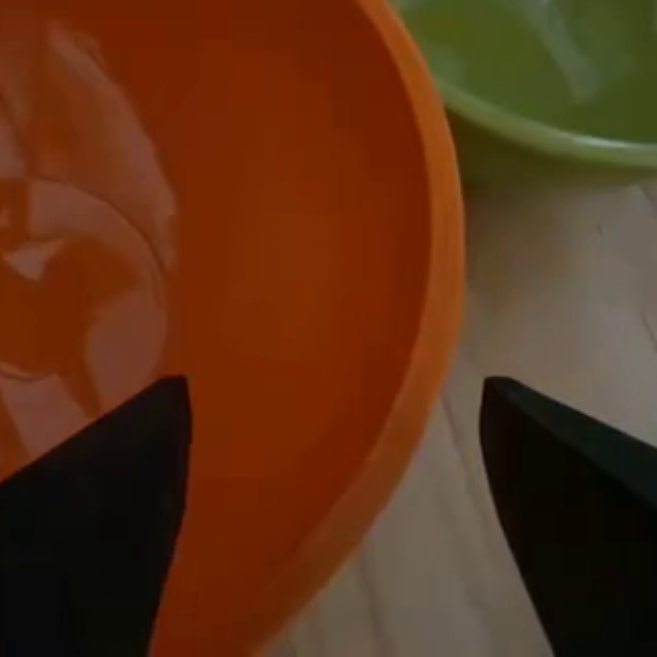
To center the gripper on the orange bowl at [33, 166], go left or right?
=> That's left.
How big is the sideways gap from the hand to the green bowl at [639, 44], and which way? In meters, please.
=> Maybe 0.127m right.
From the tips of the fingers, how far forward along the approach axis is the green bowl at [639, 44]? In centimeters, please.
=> Still 16.5cm.
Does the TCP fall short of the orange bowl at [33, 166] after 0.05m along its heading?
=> yep
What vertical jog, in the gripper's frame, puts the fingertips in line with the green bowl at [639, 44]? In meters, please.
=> It's 0.056m up in the gripper's frame.
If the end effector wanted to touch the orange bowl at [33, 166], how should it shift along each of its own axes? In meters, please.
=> Shift 0.081m left, 0.021m up and 0.104m forward.
